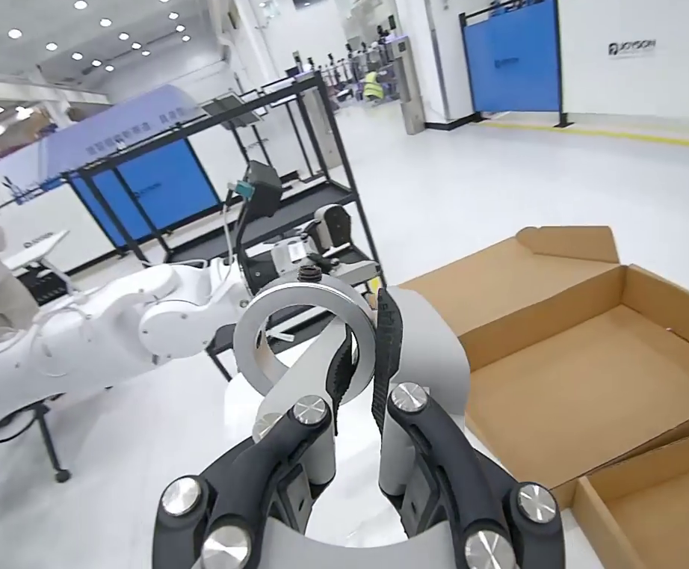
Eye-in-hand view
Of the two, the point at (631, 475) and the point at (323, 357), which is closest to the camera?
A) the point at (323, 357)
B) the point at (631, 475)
A
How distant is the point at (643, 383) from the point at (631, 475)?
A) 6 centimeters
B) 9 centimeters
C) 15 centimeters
C
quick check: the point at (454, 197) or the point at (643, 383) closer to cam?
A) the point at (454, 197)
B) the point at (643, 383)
B
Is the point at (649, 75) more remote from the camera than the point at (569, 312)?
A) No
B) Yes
B
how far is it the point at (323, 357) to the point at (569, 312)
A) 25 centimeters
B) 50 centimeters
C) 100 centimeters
B
